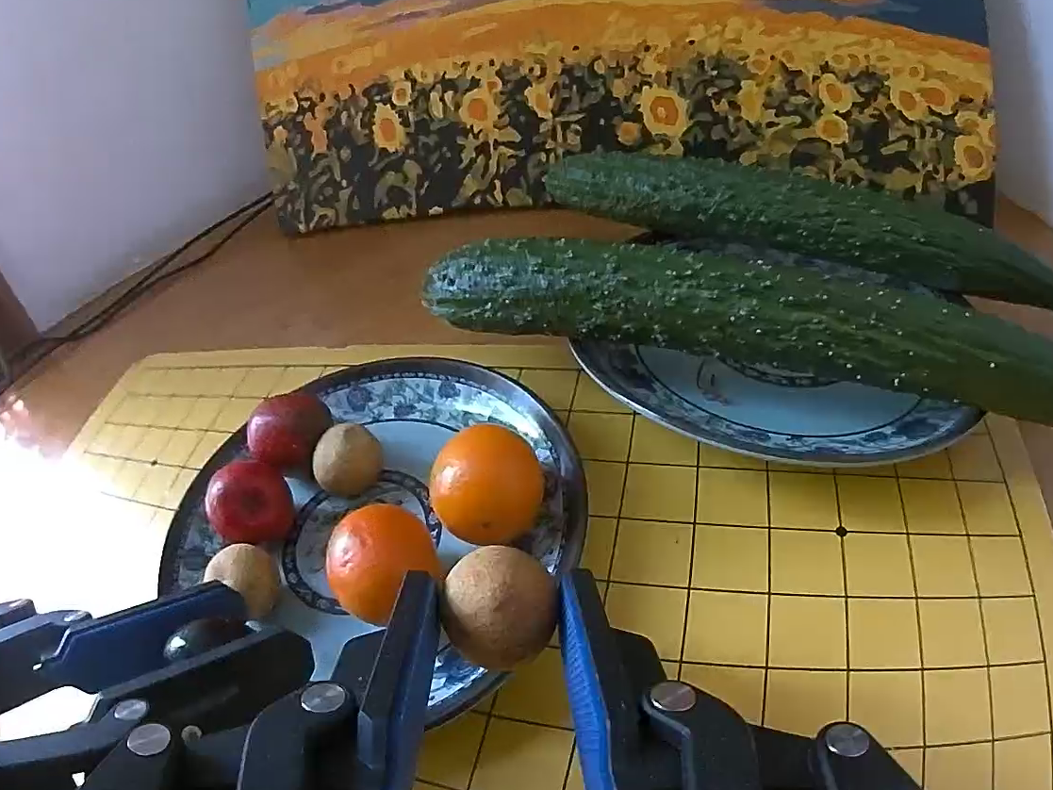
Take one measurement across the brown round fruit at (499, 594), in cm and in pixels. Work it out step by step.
Real span ≈ 2.6 cm
Edge pixels: (499, 546), (499, 669)
Span in pixels = 669 − 546 = 123 px
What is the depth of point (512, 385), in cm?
20.1
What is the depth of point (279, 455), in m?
0.188
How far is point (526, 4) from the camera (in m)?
0.272
